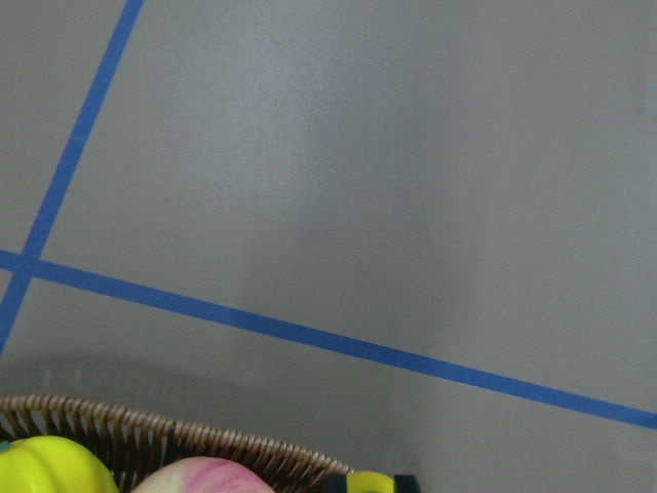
From the camera, how far is the surface at (x=43, y=171)? Tell me briefly.
Roughly 28 centimeters.
Is it more than 20 centimeters from the camera to the surface at (x=462, y=180)?
yes
Kindly provide the distance between the surface at (x=345, y=117) and the surface at (x=462, y=180). Tell me briefly.
It comes to 9 centimeters.
